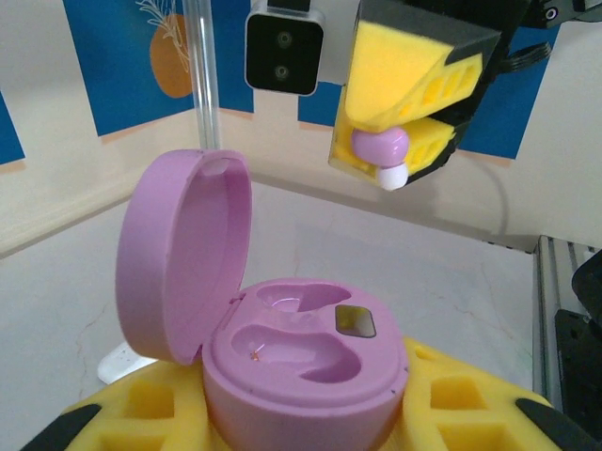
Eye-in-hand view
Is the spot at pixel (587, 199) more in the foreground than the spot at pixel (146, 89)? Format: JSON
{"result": true}

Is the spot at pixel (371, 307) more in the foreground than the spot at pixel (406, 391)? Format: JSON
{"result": false}

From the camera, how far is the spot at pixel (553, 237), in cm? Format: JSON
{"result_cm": 64.4}

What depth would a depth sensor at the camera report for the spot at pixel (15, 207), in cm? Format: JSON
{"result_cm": 56.6}

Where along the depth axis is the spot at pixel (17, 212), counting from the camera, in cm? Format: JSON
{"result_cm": 57.1}

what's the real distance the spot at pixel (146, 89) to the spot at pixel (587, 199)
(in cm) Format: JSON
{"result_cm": 81.5}

